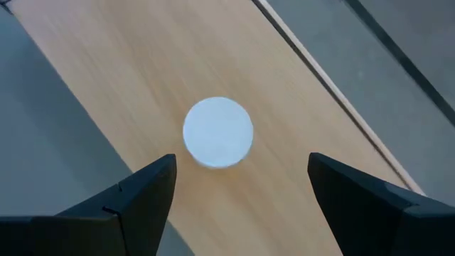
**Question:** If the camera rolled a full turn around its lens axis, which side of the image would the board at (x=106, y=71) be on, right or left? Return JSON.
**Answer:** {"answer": "left"}

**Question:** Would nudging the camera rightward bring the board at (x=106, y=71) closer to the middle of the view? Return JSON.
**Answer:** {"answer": "no"}

